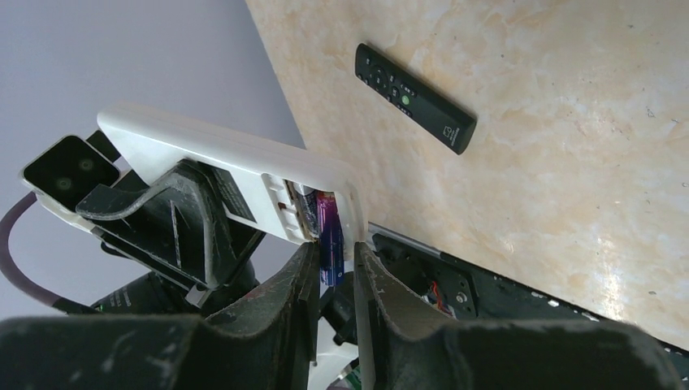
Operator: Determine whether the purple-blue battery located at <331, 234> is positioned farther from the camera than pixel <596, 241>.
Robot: No.
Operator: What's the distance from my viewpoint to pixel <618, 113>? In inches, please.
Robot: About 8.2 inches.
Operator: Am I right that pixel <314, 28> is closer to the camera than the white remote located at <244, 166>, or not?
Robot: No.
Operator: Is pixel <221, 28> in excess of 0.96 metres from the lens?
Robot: No.
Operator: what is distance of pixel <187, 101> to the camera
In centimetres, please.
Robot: About 59.2 centimetres.
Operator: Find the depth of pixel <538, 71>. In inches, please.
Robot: About 9.3 inches.
